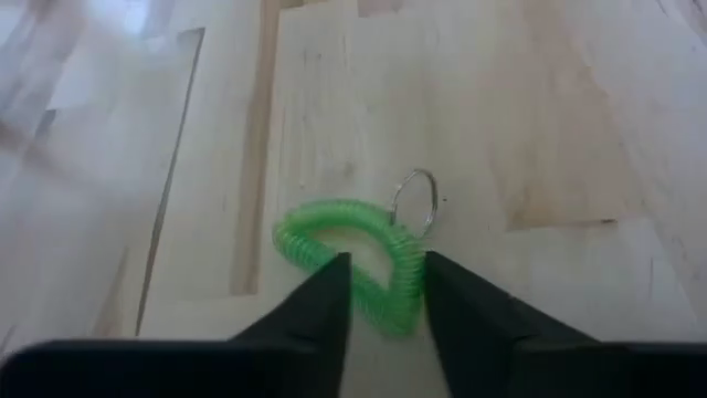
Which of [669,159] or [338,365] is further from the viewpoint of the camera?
[669,159]

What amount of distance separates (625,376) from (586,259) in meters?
0.086

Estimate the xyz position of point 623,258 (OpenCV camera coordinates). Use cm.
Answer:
(8.2, 1.7, 10.9)

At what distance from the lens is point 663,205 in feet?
0.375

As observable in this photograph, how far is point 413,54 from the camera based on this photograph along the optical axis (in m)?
0.165

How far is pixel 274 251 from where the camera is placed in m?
0.131

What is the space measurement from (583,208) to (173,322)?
146mm

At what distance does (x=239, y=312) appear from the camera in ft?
0.404

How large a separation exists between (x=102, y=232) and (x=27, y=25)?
0.197 metres

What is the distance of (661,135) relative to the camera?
12.5 centimetres

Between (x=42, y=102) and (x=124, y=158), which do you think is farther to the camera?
(x=42, y=102)

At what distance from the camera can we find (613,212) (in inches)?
4.57

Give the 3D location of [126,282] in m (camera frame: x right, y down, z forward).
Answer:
(-0.088, 0.031, 0.136)

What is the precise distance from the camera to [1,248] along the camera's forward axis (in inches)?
6.10

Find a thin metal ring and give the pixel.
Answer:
(412, 203)

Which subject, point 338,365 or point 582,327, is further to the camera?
point 582,327

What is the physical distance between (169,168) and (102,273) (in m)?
0.050

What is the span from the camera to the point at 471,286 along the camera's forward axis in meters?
0.080
